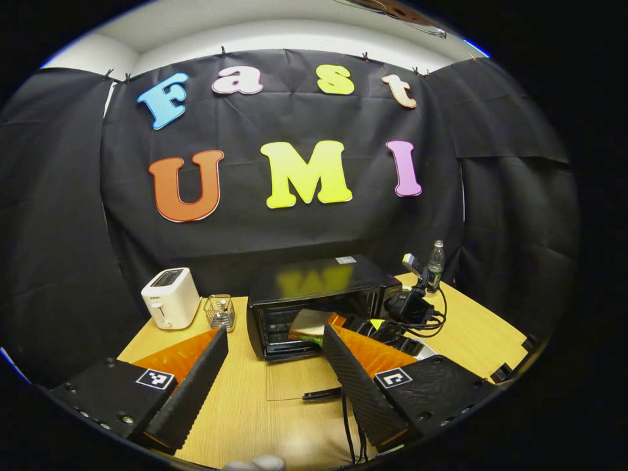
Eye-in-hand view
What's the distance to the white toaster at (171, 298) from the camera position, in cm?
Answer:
About 41.9 cm.
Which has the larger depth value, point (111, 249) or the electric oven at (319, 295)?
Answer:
Point (111, 249).
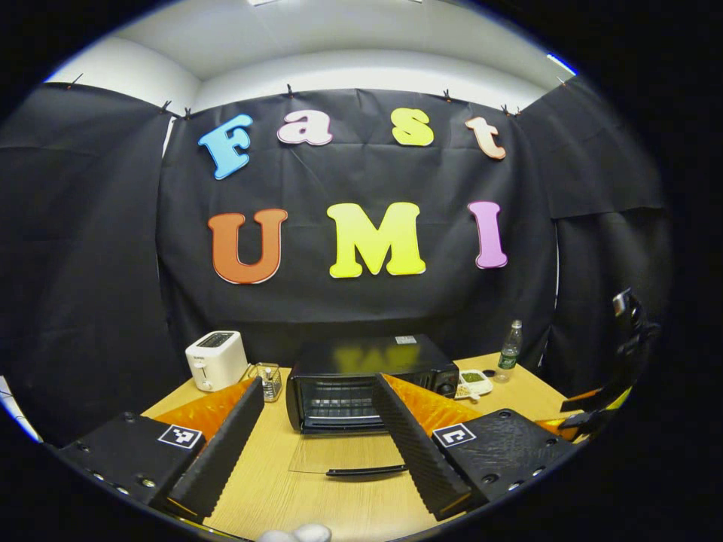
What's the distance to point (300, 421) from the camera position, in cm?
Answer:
About 37.6 cm.
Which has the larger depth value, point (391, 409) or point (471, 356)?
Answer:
Point (471, 356).
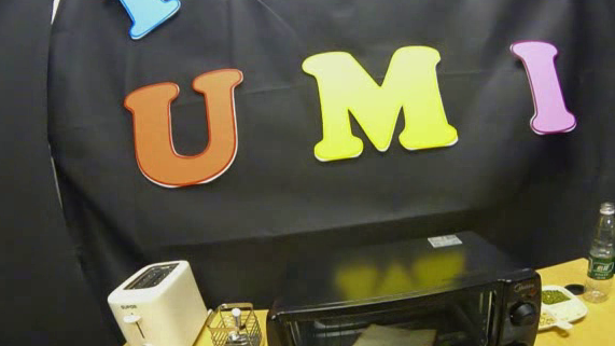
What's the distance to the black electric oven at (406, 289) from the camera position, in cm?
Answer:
About 34.4 cm.
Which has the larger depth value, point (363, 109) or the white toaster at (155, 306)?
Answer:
Point (363, 109).
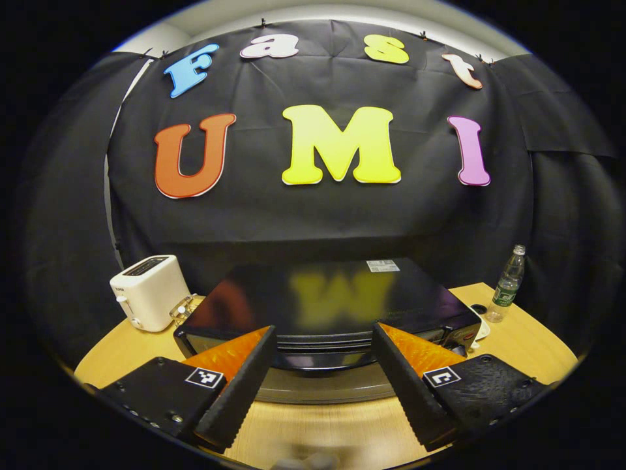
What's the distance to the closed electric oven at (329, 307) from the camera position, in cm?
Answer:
About 19.8 cm.
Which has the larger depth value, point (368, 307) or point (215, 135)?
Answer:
Point (215, 135).
